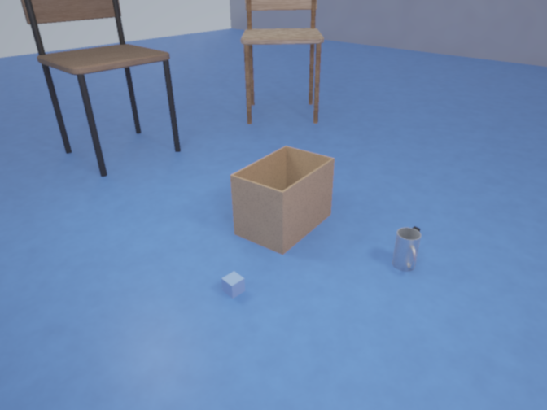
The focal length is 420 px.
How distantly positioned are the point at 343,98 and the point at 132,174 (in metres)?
1.601

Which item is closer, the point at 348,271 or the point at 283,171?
the point at 348,271

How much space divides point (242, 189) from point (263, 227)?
13.5cm

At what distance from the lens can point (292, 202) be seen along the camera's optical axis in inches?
49.15

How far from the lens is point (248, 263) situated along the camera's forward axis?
125.8cm

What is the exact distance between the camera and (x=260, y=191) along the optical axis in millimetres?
1238

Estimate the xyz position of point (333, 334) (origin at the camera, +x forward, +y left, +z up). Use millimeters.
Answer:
(1011, -145, -315)

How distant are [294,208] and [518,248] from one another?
72.0cm

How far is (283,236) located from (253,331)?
33.3 centimetres

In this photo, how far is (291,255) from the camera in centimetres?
129.1

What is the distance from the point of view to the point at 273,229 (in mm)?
1274

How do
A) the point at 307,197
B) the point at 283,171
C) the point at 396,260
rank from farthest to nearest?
the point at 283,171 > the point at 307,197 > the point at 396,260

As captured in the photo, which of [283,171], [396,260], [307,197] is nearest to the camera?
[396,260]

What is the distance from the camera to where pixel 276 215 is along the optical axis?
1.240 metres

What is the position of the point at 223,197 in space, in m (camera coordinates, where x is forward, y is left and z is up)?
(1.629, 0.195, 0.030)

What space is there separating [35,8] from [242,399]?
1.780 metres

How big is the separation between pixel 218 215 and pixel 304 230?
334mm

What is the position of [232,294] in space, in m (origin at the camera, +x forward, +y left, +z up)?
(1.120, 0.110, -0.242)

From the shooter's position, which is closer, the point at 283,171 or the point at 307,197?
the point at 307,197

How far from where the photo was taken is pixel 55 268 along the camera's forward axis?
1249 mm

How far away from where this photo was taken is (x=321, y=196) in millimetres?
1395

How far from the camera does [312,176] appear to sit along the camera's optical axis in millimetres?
1303
